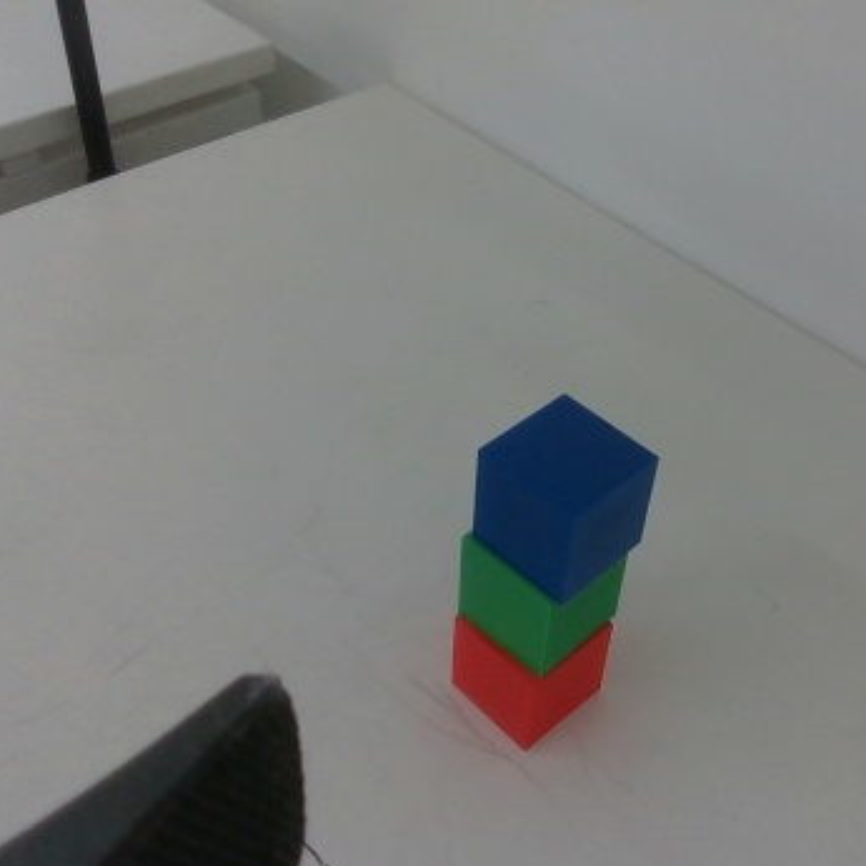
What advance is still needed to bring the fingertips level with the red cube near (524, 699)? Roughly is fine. 33 cm
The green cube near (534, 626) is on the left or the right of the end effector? left
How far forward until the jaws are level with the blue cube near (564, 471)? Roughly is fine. 30 cm
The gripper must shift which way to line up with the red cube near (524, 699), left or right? left
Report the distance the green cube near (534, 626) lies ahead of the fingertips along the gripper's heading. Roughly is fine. 31 cm
